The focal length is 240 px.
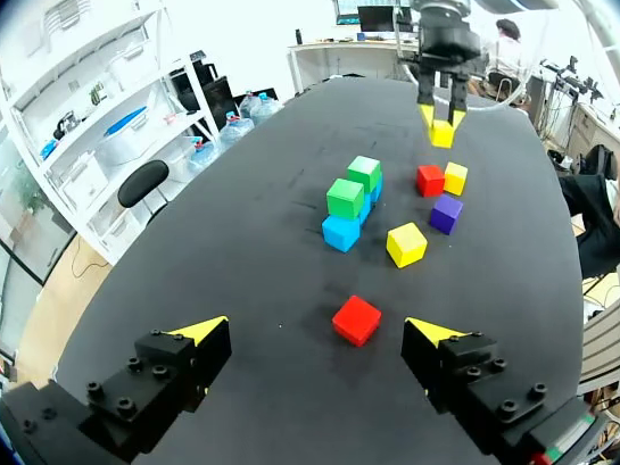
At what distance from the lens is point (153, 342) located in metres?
0.06

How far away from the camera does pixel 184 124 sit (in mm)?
1291

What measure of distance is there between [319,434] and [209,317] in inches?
6.53

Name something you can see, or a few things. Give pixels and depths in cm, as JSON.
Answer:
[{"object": "red cube", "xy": [357, 320], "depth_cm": 18.3}]

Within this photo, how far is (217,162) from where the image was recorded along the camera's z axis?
18.15 inches

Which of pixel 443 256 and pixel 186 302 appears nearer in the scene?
pixel 443 256

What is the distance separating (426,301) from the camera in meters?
0.21

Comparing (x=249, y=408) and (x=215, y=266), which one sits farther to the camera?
(x=215, y=266)

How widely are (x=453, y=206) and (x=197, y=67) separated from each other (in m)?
2.14

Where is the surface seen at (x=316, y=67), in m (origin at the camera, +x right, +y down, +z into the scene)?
(0.087, -2.398, 2.889)

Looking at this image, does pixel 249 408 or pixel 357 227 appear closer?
pixel 249 408

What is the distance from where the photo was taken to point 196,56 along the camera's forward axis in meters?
1.48

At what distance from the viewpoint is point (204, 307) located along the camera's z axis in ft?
0.81

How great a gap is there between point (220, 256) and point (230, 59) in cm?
251.3

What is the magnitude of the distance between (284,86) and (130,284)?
3.09m

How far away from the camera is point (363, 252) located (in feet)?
0.85

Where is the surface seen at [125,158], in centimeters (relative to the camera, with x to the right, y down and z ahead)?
(-113.7, -45.6, 110.3)

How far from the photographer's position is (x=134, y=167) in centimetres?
106.9
